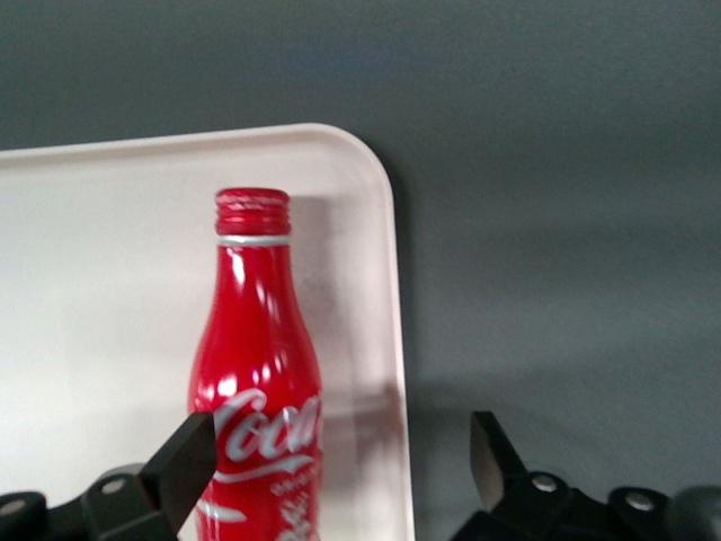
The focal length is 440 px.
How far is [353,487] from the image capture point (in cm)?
20.0

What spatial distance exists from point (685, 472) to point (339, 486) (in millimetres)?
157

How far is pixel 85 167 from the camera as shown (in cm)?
19.6

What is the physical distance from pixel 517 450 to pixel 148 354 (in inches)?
6.95

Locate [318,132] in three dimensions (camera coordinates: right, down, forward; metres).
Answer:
(-0.020, -0.059, 0.185)

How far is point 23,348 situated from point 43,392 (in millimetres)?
23

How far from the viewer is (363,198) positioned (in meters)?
0.192

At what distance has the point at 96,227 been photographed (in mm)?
198

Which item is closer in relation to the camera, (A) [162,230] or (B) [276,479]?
(B) [276,479]

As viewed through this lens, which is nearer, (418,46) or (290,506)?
(290,506)

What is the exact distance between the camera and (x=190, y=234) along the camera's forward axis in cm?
19.6

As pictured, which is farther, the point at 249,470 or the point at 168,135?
the point at 168,135

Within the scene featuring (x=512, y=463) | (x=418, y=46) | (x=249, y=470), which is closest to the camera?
(x=512, y=463)

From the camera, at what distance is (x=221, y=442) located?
0.477 feet

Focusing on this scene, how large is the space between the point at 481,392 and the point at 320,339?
0.252 ft

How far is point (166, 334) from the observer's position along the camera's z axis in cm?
20.0

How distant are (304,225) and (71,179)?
4.33 inches

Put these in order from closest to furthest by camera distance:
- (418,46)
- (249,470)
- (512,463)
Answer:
1. (512,463)
2. (249,470)
3. (418,46)

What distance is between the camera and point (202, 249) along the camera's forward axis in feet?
0.644

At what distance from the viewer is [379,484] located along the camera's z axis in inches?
7.86

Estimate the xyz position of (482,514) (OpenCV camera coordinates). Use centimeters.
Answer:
(2.1, 4.5, 7.9)

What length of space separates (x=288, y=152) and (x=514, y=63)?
0.105 metres

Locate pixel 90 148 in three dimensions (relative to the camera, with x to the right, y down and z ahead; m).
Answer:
(-0.121, -0.054, 0.190)
